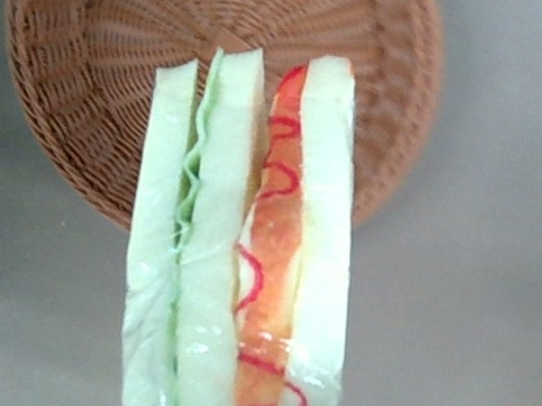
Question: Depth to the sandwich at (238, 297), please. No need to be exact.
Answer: 0.12 m.

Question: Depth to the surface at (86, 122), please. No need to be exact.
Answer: 0.47 m.

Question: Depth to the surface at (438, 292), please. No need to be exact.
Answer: 0.50 m.

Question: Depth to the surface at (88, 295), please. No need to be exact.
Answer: 0.56 m.

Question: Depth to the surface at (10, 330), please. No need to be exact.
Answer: 0.59 m.

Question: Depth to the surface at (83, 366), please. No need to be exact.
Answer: 0.59 m.

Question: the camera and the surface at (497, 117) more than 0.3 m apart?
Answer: Yep.

